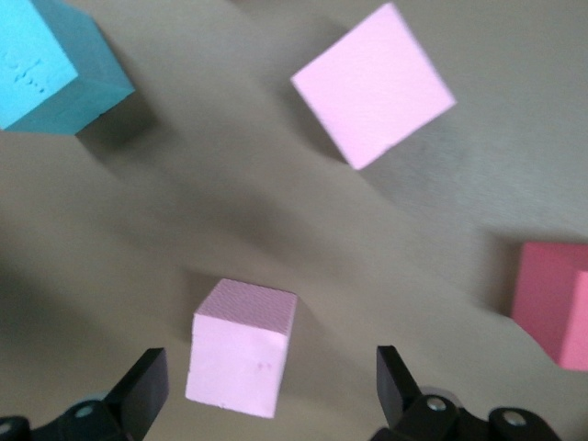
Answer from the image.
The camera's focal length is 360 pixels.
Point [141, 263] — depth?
It's 0.279 meters away.
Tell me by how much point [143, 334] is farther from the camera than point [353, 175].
0.044 meters.
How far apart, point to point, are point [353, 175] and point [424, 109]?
Estimated: 0.079 meters.
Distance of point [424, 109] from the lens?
Roughly 0.177 meters from the viewpoint.
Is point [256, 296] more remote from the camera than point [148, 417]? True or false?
True.
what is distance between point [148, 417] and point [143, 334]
About 0.179 meters.
